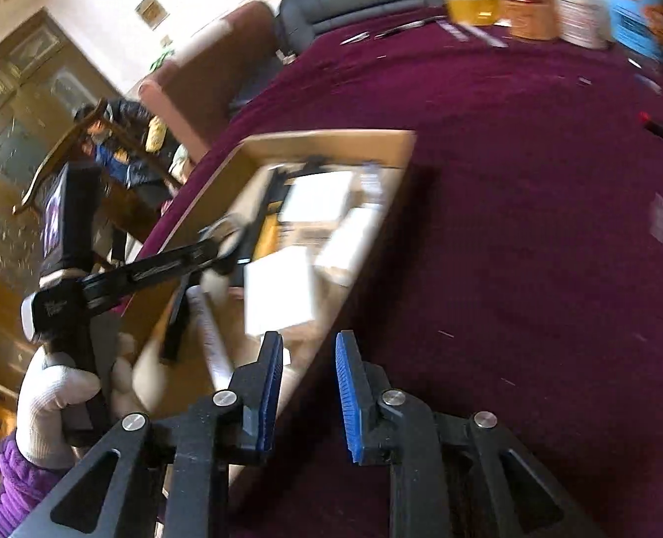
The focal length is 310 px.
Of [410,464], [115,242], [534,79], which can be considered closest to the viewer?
[410,464]

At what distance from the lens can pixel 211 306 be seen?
0.247m

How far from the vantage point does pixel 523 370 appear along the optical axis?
13.3cm

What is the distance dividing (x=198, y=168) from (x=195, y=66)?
41.63 inches

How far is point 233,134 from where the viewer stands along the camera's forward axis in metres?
0.432

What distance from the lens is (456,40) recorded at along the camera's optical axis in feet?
1.091

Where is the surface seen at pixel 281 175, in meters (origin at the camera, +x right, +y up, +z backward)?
(-0.048, 0.091, -0.286)

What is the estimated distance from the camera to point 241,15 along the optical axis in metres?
1.162

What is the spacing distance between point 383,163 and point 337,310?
5.82 inches

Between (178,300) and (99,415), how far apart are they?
140 millimetres

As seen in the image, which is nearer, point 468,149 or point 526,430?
point 526,430

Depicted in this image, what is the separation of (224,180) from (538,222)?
306 mm

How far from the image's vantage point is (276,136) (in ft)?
0.976

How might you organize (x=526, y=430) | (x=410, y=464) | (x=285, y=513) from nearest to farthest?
1. (x=410, y=464)
2. (x=526, y=430)
3. (x=285, y=513)

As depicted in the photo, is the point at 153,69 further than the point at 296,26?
No

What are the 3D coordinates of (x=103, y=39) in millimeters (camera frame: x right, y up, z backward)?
(-2044, 2123, -1589)

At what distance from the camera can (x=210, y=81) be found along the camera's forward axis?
3.723ft

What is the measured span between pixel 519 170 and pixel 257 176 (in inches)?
10.64

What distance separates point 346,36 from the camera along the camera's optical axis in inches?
20.25

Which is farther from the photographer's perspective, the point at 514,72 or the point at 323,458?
the point at 514,72

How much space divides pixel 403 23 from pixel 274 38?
1313mm

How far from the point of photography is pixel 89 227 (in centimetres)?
14.7

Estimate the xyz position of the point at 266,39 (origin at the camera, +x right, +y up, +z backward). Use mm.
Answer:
(-333, 1269, -1313)
